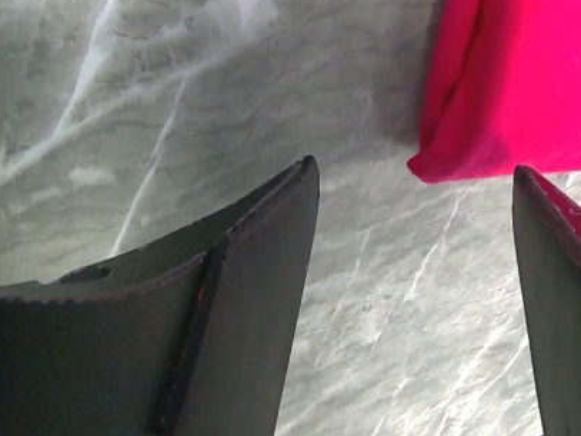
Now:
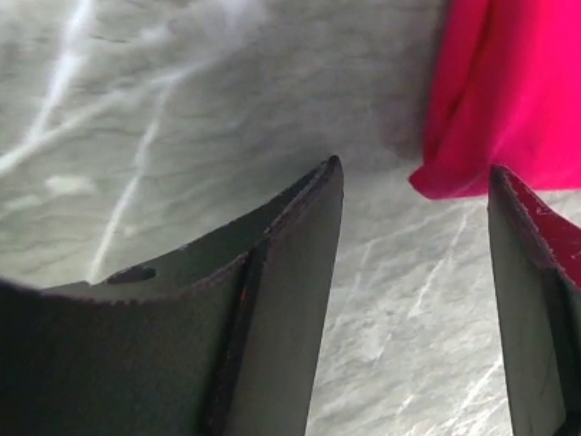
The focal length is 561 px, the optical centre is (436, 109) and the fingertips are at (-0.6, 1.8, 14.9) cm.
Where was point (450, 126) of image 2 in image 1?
[445, 115]
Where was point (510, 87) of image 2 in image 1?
[501, 77]
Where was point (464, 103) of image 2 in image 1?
[458, 93]
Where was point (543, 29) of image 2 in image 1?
[530, 22]
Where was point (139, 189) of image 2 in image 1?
[155, 180]
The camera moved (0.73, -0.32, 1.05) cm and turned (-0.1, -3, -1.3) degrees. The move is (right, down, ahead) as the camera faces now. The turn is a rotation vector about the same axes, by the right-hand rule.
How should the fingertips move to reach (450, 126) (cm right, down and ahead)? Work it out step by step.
In image 1: (445, 115)
Lens distortion: small
Without the rotation = (445, 115) rotated by (0.1, 3, 1.3) degrees = (474, 115)
Parallax in x = 474 - 450 = 24 px
Pixels from centre = 474 - 436 = 38 px
Depth = (focal length * move right - pixels from centre * move ahead) / parallax = (561 * 0.73 - 38 * 1.05) / 24 = (409.53 - 39.9) / 24 = 369.63 / 24 = 15.4 cm
Right of the camera = (x - centre x) * depth / focal length = (450 - 436) * 15.4 / 561 = 0.4 cm
Down from the camera = (y - centre y) * depth / focal length = (126 - 109) * 15.4 / 561 = 0.5 cm
Offset = (right, down, depth) - fingertips = (0.4, 0.5, 15.4) - (-0.6, 1.8, 14.9) = (1.0, -1.3, 0.5) cm
Between the fingers? maybe
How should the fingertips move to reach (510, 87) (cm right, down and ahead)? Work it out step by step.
In image 1: (501, 77)
Lens distortion: small
Without the rotation = (501, 77) rotated by (0.1, 3, 1.3) degrees = (532, 78)
Parallax in x = 532 - 510 = 22 px
Pixels from centre = 532 - 436 = 96 px
Depth = (focal length * move right - pixels from centre * move ahead) / parallax = (561 * 0.73 - 96 * 1.05) / 22 = (409.53 - 100.8) / 22 = 308.73 / 22 = 14.0 cm
Right of the camera = (x - centre x) * depth / focal length = (510 - 436) * 14.0 / 561 = 1.8 cm
Down from the camera = (y - centre y) * depth / focal length = (87 - 109) * 14.0 / 561 = -0.5 cm
Offset = (right, down, depth) - fingertips = (1.8, -0.5, 14.0) - (-0.6, 1.8, 14.9) = (2.4, -2.3, -0.9) cm
Between the fingers? no
